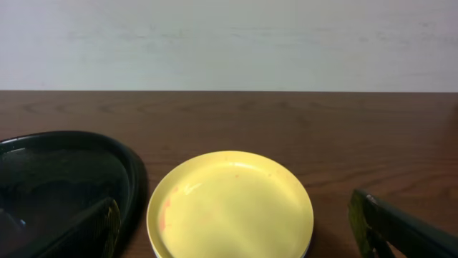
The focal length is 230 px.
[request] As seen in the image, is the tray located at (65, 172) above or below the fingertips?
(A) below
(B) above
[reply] B
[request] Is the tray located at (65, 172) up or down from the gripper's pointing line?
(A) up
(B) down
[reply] B
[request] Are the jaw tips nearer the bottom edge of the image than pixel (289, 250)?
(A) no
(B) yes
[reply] A
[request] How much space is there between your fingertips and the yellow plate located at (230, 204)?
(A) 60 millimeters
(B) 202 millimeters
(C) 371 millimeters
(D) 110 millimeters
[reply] B
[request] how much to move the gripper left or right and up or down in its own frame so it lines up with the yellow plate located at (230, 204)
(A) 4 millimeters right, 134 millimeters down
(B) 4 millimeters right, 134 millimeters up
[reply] A
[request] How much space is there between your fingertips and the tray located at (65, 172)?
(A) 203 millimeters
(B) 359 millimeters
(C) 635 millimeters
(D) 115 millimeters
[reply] B
